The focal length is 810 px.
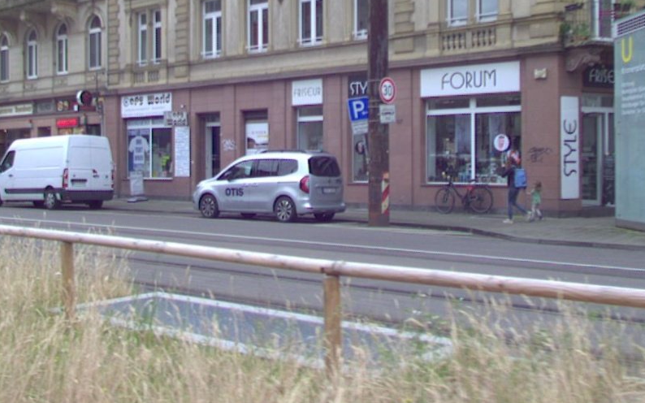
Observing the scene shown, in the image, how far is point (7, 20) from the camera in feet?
118

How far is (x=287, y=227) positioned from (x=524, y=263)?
318 inches

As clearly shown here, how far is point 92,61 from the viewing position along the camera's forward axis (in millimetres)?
33228

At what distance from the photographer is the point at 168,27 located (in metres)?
29.7

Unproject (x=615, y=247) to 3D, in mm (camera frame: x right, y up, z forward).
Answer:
(5254, -789, 15185)

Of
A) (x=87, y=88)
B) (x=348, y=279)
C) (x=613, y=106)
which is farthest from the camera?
(x=87, y=88)

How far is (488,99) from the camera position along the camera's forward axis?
81.0 ft

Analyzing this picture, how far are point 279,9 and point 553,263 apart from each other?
54.8ft

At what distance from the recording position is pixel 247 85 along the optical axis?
2722cm

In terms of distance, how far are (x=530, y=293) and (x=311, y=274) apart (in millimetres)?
2792

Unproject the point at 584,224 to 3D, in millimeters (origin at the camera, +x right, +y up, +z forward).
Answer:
(5851, -483, 18830)

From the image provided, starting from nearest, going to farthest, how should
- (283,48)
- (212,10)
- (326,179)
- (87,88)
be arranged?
(326,179) → (283,48) → (212,10) → (87,88)

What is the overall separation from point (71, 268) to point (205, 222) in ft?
42.2

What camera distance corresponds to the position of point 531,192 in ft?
66.2

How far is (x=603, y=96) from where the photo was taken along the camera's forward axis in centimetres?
2263

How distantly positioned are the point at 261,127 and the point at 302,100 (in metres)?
2.18

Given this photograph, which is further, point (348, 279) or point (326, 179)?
point (326, 179)

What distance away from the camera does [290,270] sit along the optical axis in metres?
10.8

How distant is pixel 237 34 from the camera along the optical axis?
2752 cm

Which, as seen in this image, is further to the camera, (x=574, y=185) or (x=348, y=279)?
(x=574, y=185)

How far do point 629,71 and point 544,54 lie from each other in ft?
10.6

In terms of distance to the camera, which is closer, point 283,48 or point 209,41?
point 283,48

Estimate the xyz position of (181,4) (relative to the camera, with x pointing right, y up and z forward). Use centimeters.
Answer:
(-518, 702, 2911)
